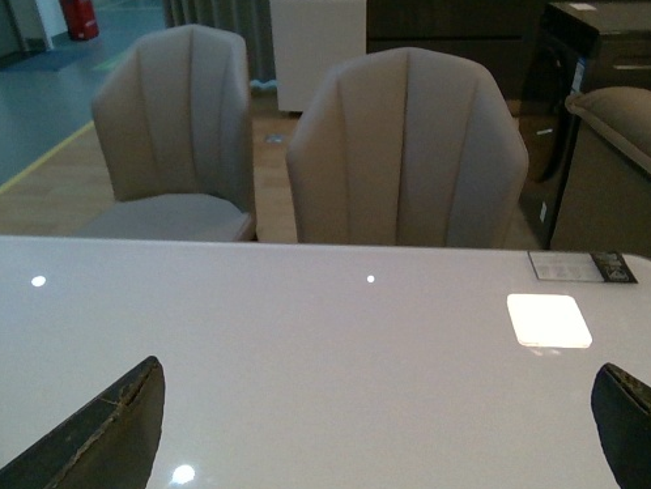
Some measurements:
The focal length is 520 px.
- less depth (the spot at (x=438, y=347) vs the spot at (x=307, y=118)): The spot at (x=438, y=347).
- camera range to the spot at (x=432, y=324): 664 mm.
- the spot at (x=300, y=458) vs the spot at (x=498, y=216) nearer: The spot at (x=300, y=458).
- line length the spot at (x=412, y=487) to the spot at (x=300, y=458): 108 mm.
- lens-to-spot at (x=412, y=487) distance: 461 mm.
